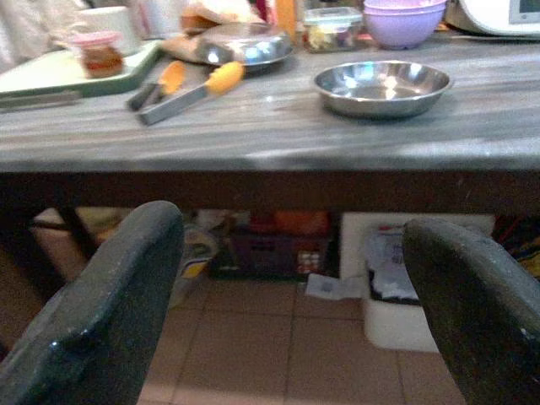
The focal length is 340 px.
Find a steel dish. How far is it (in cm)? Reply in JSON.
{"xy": [256, 44], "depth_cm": 53.0}
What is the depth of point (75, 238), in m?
1.031
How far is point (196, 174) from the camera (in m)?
0.346
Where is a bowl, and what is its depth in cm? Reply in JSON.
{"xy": [403, 29], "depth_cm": 58.2}
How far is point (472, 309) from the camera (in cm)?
6.9
